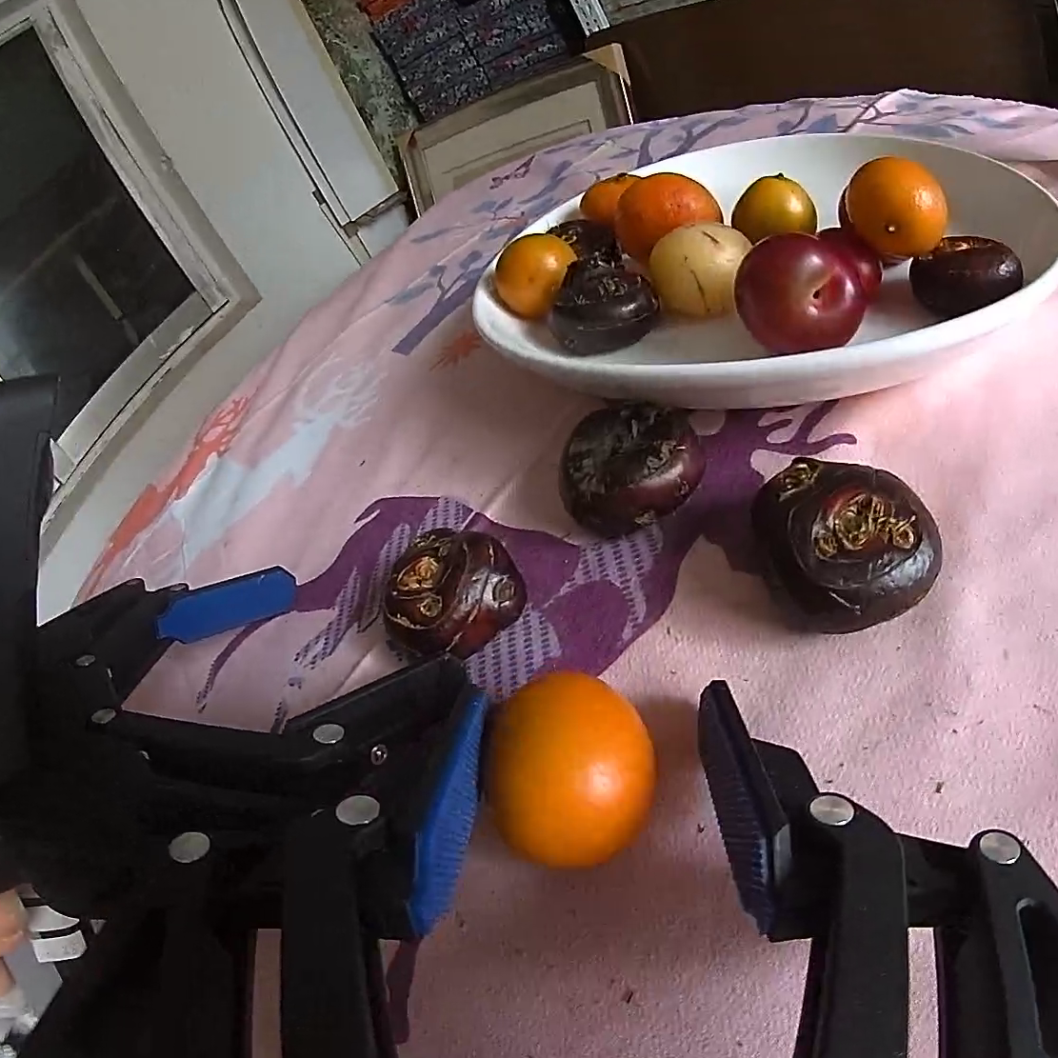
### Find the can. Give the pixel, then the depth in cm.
I can't tell, because I don't see any can.

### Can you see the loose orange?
yes

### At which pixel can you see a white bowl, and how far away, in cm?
[784, 378], 13.4cm

